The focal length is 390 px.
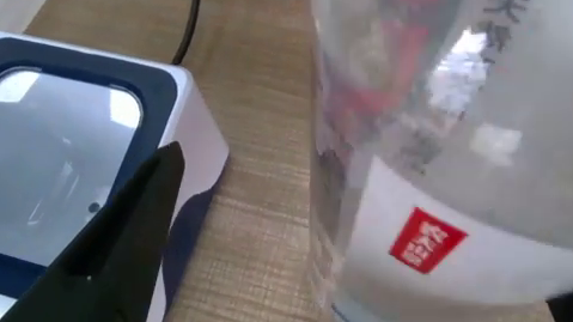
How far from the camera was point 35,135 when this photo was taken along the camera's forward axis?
0.16m

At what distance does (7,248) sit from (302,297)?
0.405ft

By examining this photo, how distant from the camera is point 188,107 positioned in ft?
0.53

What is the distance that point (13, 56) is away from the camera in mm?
165

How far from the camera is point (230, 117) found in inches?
9.40

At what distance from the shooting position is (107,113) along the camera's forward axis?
6.21 inches

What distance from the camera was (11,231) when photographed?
5.59 inches

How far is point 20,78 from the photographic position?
163mm

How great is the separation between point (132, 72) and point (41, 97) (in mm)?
37

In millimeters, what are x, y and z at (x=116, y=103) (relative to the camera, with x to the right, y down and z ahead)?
(-67, -23, 159)

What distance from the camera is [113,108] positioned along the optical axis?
0.520 feet

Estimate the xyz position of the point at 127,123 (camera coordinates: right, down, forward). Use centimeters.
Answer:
(-6.2, -1.4, 15.6)

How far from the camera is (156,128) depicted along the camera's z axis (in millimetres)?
153

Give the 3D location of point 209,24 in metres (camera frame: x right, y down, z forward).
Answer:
(-0.051, -0.092, 0.270)

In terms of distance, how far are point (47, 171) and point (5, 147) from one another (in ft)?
0.06

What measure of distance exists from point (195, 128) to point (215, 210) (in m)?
0.06
